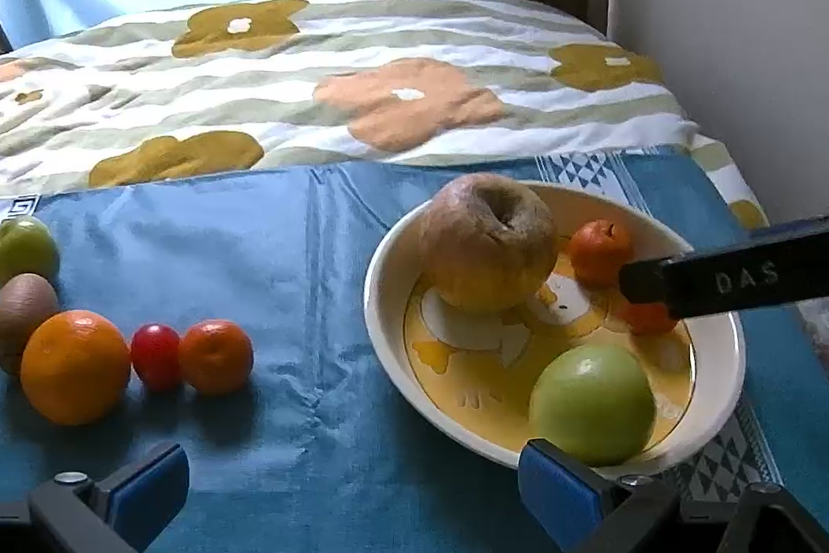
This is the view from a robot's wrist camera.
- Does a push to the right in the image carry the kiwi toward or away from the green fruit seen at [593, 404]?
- Toward.
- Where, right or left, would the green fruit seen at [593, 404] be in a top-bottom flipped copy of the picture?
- Right.
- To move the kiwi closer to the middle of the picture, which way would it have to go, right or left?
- Right.
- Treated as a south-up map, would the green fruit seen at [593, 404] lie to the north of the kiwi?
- Yes.
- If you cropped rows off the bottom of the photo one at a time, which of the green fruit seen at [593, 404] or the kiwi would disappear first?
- The green fruit.
